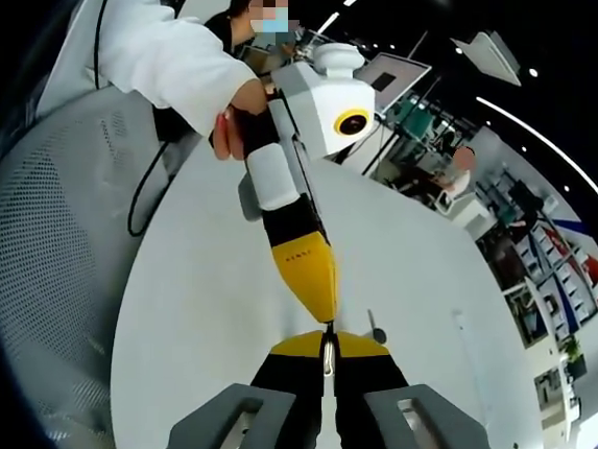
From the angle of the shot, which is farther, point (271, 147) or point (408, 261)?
point (408, 261)

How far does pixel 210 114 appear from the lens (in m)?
0.148

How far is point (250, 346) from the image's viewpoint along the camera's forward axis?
0.631 feet

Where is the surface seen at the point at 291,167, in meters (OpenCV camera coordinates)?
(-0.004, -0.029, 0.110)

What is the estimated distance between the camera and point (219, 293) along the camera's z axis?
21.8 centimetres

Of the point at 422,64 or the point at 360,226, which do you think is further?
the point at 422,64

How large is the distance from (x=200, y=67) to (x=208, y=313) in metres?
0.226

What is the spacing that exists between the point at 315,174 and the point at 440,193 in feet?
8.367

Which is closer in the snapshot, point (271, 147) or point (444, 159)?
point (271, 147)

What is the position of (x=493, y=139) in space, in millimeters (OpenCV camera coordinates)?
(4622, -2178, 3514)

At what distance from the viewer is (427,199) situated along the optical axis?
98.17 inches

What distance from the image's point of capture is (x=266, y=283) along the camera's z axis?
0.253 meters

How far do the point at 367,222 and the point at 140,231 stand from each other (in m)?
0.414

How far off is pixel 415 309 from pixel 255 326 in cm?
28.0

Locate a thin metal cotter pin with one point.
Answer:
(329, 357)

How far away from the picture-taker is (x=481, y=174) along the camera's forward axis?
389.7 centimetres

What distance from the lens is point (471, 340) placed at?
33.0 cm

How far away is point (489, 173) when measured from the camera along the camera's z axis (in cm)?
372.7
